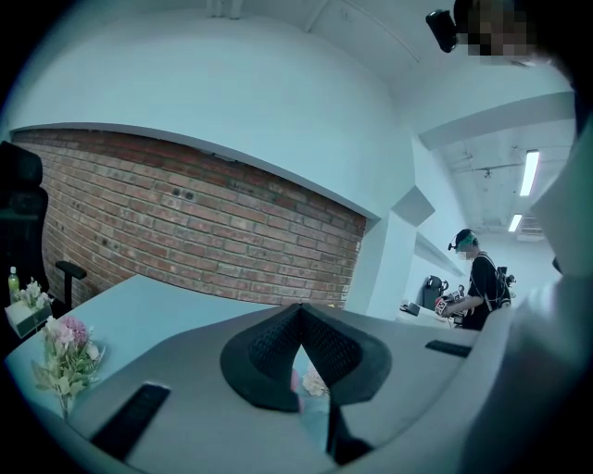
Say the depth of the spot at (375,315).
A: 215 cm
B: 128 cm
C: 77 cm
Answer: C
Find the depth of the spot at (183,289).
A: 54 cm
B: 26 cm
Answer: A
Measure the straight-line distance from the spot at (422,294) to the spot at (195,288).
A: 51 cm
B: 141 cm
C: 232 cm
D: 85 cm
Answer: C
